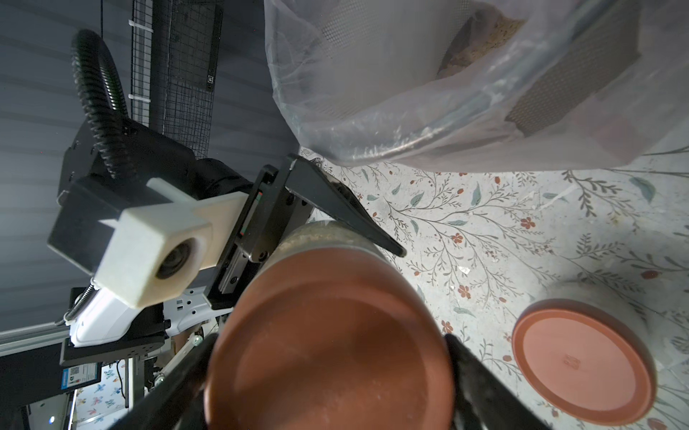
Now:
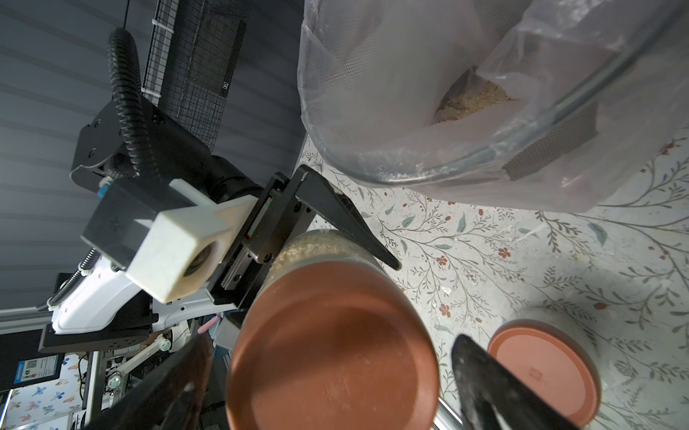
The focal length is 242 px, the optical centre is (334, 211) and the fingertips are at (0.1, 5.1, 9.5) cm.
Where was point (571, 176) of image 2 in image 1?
[605, 120]
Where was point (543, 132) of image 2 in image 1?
[558, 55]
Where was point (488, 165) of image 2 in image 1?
[483, 116]
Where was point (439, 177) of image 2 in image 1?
[423, 143]
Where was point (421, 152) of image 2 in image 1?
[398, 114]
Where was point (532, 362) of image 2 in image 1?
[565, 348]
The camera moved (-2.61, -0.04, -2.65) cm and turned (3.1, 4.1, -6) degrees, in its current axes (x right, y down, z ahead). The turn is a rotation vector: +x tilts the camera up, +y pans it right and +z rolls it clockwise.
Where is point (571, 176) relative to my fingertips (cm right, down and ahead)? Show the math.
In image 1: (605, 120)
Lens distortion: small, but non-square pixels can throw off triangulation
Depth: about 16.0 cm
Right of the camera: about 15.8 cm
Down from the camera: about -2.1 cm
Offset = (right, down, depth) - fingertips = (15.8, -2.1, 16.0) - (0.1, 5.1, 9.5) = (15.7, -7.2, 6.5) cm
Between the fingers? no
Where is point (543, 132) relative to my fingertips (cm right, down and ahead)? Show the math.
In image 1: (558, 55)
Lens distortion: small
Corrected for the turn = (558, 55) rotated by (-3.1, -4.1, 6) degrees = (535, 103)
Parallax in y = 103 - 132 = -29 px
Pixels from centre = 103 - 211 = -108 px
Depth = (focal length * move down - pixels from centre * move ahead) / parallax = (242 * (-0.04) - (-108) * (-2.65)) / (-29) = (-9.68 - 286.2) / (-29) = -295.88 / (-29) = 10.2 cm
Right of the camera: about 8.9 cm
Down from the camera: about -3.1 cm
Offset = (right, down, depth) - fingertips = (8.9, -3.1, 10.2) - (0.1, 5.1, 9.5) = (8.8, -8.2, 0.7) cm
Between the fingers? no
